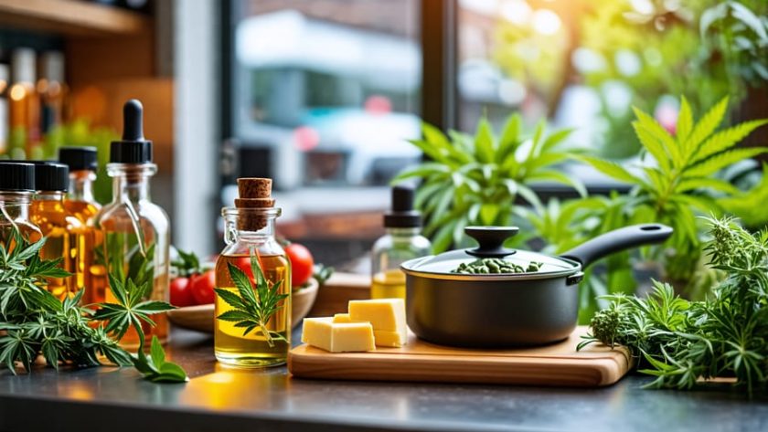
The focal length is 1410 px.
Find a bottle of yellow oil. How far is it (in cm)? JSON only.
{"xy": [250, 284], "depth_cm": 142.1}
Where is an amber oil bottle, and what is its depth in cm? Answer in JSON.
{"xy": [59, 229], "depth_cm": 151.5}
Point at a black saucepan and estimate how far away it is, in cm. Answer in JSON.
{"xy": [507, 291], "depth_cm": 138.0}
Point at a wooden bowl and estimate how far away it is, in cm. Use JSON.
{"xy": [208, 310], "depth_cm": 156.7}
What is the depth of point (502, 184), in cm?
196.1
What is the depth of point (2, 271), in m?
1.42
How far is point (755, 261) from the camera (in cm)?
133.8
